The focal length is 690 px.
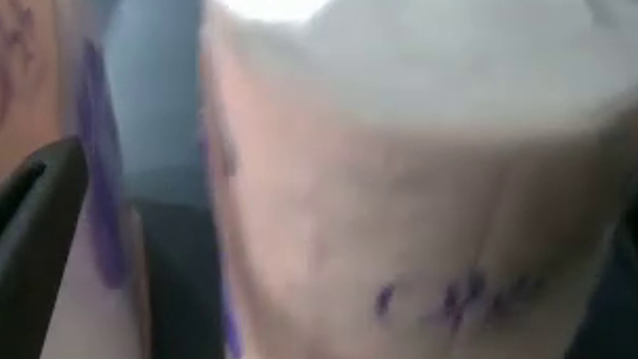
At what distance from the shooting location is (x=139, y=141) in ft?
1.117

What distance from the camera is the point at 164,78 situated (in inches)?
14.96

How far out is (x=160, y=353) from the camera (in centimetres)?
25.1

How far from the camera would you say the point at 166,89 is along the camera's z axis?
37.2 cm

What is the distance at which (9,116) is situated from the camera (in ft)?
0.444

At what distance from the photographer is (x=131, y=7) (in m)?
0.431

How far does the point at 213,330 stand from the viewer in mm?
259
